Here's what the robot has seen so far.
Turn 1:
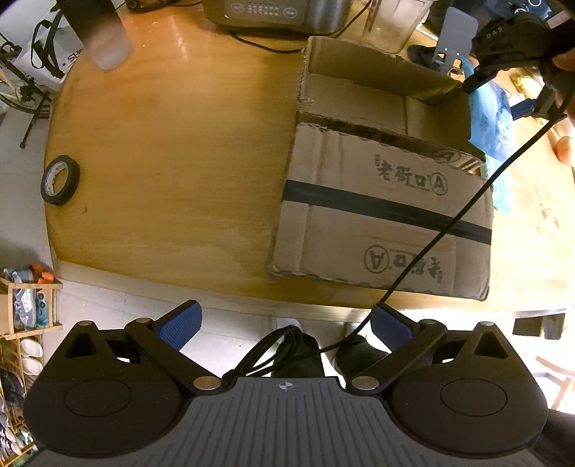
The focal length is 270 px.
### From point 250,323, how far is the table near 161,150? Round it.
Approximately 0.80 meters

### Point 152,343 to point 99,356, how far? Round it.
Approximately 0.02 meters

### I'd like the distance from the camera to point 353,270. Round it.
Approximately 0.20 meters

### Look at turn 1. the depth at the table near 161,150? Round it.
Approximately 0.29 meters

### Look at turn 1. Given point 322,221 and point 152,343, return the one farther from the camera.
Point 322,221

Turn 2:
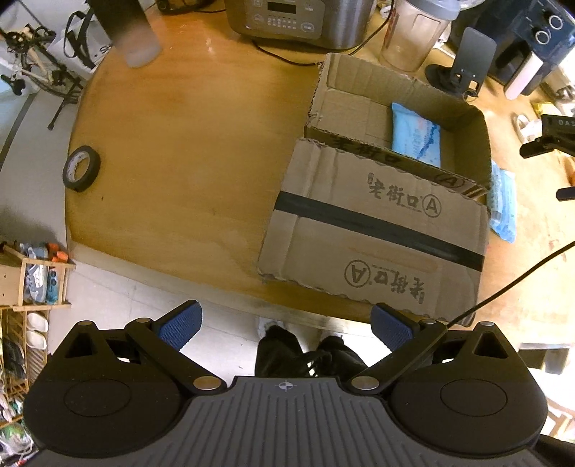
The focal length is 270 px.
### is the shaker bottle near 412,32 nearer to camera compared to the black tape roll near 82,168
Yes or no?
Yes

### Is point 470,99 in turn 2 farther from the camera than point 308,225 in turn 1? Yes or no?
Yes

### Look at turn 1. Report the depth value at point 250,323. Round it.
Approximately 0.97 meters

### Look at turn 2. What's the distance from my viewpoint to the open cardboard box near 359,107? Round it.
Approximately 0.33 meters

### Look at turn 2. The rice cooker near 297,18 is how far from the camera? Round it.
Approximately 0.26 meters

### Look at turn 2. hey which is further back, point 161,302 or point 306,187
Point 161,302

